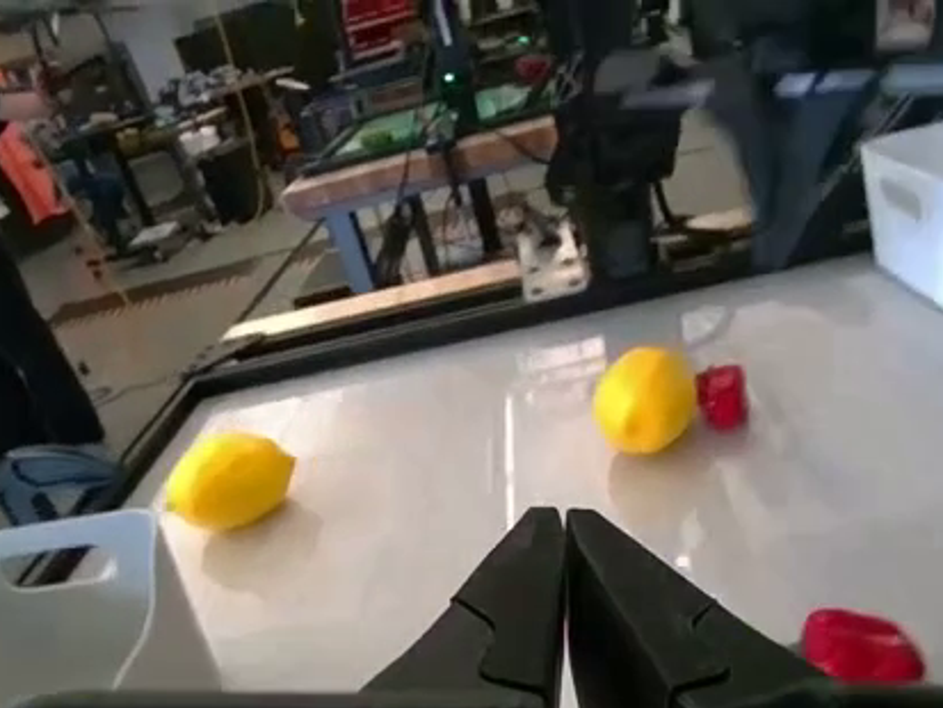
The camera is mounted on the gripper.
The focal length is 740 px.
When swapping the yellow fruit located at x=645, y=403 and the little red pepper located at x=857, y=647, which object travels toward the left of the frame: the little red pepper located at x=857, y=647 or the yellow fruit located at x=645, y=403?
the little red pepper

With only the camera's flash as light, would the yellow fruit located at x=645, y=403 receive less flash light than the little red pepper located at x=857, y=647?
yes

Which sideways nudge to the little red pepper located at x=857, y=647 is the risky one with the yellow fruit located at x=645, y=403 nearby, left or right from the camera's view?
left

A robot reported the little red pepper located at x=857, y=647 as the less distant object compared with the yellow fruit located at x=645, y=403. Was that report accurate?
yes

